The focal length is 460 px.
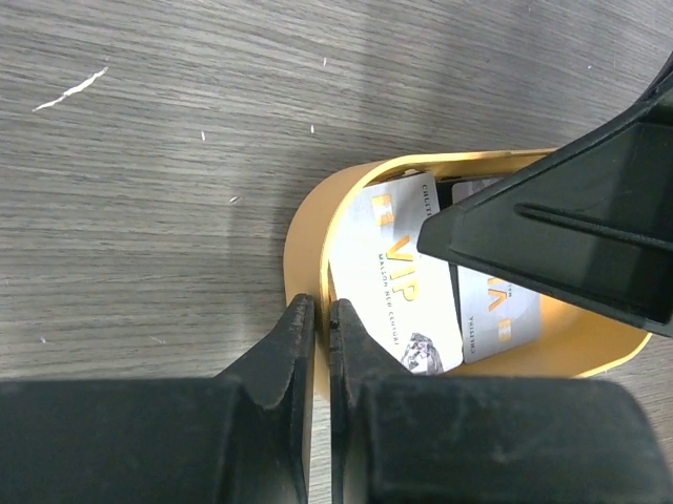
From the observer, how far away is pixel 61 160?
0.140 metres

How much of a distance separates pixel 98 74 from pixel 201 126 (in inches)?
1.38

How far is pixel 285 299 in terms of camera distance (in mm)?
179

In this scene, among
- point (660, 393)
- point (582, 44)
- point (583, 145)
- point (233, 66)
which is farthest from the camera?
point (660, 393)

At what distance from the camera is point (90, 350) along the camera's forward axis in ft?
0.486

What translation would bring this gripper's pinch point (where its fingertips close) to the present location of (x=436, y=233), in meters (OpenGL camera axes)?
(0.041, 0.025, -0.013)

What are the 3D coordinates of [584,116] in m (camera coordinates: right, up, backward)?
(0.137, 0.075, -0.252)

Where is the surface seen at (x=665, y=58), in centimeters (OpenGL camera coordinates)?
(20.3, 12.0, -28.3)

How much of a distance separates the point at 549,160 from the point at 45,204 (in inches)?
6.19

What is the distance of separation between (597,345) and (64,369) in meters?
0.226

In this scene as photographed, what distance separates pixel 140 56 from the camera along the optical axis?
14.8 cm

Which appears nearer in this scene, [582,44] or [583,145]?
[583,145]

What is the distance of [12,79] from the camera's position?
0.434 feet

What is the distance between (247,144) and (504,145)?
131 mm

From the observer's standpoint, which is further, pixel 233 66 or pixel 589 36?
pixel 589 36

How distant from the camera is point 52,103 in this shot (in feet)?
0.451

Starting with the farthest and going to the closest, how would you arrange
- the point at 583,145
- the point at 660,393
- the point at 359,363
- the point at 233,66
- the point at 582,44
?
the point at 660,393, the point at 582,44, the point at 233,66, the point at 583,145, the point at 359,363

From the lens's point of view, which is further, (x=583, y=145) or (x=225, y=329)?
(x=225, y=329)

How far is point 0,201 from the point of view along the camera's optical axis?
0.438ft

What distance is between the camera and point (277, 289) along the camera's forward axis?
17.7 centimetres

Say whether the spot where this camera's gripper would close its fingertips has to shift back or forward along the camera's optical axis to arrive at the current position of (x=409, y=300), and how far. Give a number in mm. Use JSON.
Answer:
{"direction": "forward", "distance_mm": 36}

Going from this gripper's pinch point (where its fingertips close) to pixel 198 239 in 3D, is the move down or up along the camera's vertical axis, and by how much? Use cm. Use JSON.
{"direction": "up", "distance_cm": 2.3}

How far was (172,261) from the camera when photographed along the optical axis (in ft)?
0.519

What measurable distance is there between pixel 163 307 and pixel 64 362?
0.035m

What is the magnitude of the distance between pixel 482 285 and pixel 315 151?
0.314 ft

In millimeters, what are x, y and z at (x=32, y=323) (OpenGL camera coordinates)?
(-96, -23, -140)

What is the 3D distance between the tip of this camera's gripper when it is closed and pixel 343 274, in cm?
2.6
